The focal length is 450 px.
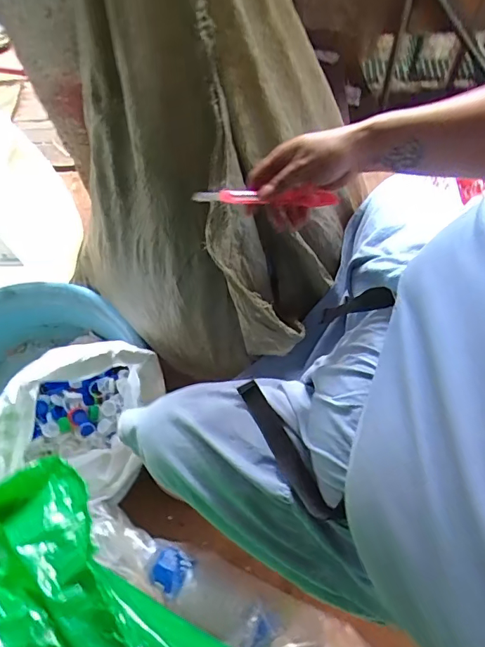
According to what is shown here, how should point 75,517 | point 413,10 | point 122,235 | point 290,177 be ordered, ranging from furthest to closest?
point 413,10
point 122,235
point 290,177
point 75,517

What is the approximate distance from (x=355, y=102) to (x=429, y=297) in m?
2.382

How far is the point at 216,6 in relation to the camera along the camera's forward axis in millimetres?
548

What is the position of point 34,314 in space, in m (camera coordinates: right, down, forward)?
(-0.492, -0.022, 1.063)

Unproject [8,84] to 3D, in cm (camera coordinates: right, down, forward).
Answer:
(-81.5, -83.5, 156.4)

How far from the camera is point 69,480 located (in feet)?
1.285

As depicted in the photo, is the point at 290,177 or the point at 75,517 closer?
the point at 75,517

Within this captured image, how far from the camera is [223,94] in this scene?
58.2 cm

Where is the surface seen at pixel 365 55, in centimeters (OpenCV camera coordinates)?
(60.5, -131.6, 220.1)

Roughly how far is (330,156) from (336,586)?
1.427 ft

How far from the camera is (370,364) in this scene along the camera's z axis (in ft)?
1.401

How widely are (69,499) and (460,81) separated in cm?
272.7

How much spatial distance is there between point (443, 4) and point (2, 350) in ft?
7.316

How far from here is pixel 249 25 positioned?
22.55 inches

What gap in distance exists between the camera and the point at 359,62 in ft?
7.370

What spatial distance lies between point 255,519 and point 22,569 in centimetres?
23.6

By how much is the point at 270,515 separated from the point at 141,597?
208 millimetres

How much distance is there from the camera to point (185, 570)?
647 millimetres

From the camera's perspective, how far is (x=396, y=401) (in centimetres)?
29.6

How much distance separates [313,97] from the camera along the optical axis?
2.236ft

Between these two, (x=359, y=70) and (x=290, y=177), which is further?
(x=359, y=70)

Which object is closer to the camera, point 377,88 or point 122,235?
point 122,235

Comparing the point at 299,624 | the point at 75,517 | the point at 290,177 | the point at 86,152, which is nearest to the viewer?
the point at 75,517
